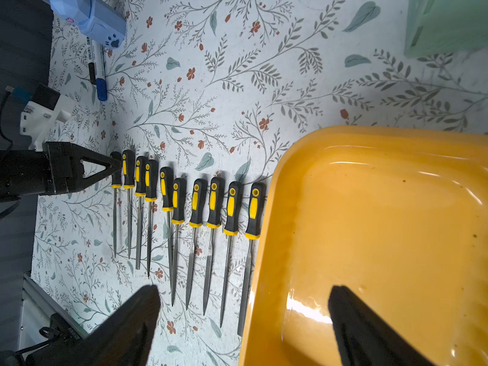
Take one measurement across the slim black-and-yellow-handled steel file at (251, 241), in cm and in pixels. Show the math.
Real span ~ 17.6 cm
Opposite edges: (240, 335), (259, 182)
Apparent span = sqrt((259 - 240)**2 + (335 - 182)**2) = 154 px
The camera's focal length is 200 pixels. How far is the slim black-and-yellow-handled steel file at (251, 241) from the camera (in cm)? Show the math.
Depth = focal length * real span / apparent span = 200 * 17.6 / 154 = 22.9 cm
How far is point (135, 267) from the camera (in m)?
0.34
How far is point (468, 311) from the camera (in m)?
0.15
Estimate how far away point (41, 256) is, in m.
0.53
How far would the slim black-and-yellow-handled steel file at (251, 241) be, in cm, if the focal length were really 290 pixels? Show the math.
Depth = focal length * real span / apparent span = 290 * 17.6 / 154 = 33.1 cm
